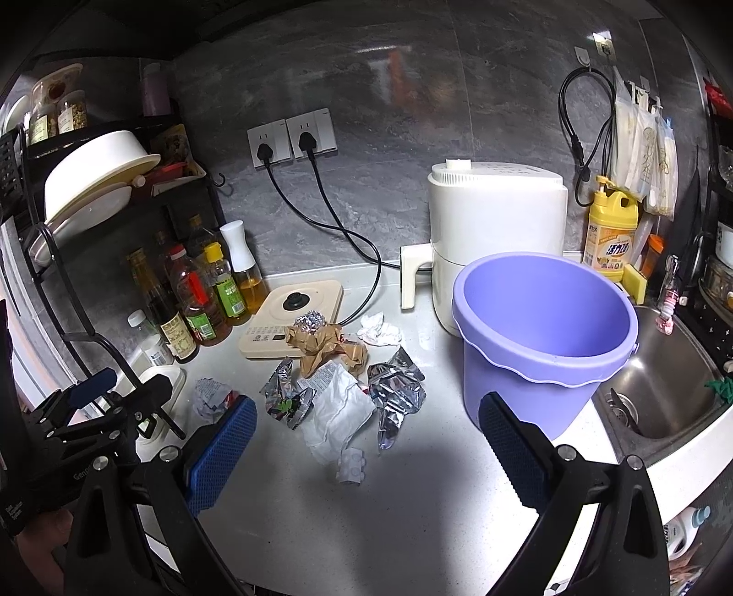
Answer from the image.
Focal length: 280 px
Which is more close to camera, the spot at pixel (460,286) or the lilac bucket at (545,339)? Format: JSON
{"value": "spot at pixel (460,286)"}

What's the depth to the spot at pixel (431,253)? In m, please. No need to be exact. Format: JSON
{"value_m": 0.43}

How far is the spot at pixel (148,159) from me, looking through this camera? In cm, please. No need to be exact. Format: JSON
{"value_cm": 25}

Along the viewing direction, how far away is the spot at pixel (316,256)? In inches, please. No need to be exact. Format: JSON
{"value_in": 24}

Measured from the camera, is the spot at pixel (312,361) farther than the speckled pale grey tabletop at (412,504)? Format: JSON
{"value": true}

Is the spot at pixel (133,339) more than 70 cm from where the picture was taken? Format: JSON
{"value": false}

